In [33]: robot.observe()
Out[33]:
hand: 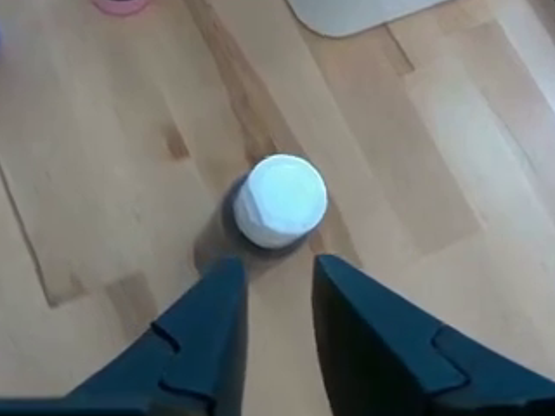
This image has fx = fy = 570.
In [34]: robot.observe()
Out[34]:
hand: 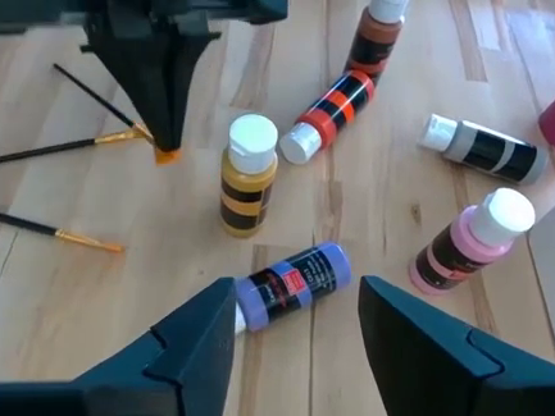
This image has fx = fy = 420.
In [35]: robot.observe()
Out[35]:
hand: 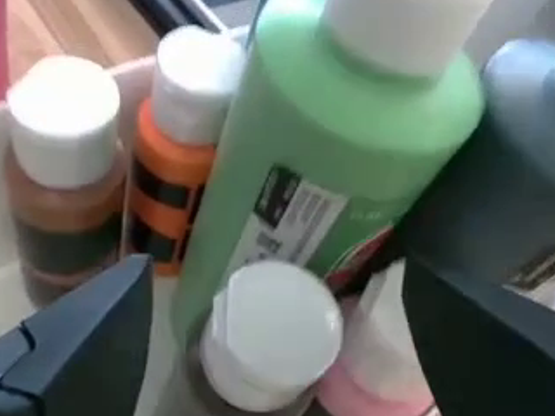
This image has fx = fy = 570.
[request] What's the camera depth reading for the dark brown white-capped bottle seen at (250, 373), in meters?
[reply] 0.112
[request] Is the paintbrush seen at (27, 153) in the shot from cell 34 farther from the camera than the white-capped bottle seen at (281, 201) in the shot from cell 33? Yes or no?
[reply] yes
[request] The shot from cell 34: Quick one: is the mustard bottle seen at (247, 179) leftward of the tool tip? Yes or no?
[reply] yes
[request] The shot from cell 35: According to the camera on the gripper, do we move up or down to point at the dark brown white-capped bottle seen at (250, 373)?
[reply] down
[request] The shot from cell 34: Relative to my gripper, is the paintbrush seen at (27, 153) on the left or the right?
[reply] left
